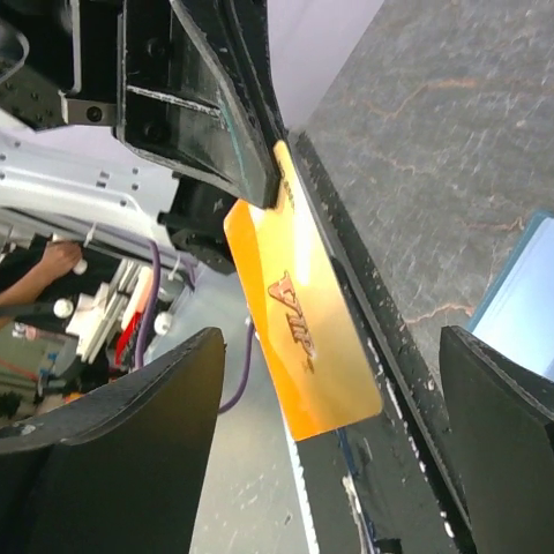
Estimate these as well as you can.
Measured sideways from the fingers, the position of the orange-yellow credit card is 0.5 centimeters to the left.
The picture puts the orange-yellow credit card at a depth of 15.2 centimeters.
